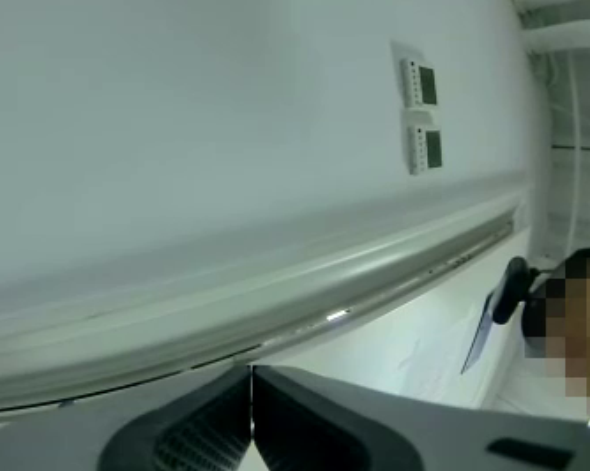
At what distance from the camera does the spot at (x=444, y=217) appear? Looks like 48.8 cm.
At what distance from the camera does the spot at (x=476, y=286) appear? Looks like 55.1 cm.
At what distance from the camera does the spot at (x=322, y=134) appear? Looks like 34.5 cm.
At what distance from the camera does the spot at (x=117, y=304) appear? Looks like 24.5 cm.
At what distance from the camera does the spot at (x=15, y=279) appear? Looks like 19.3 cm.
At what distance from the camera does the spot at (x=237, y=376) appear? Looks like 9.0 cm.
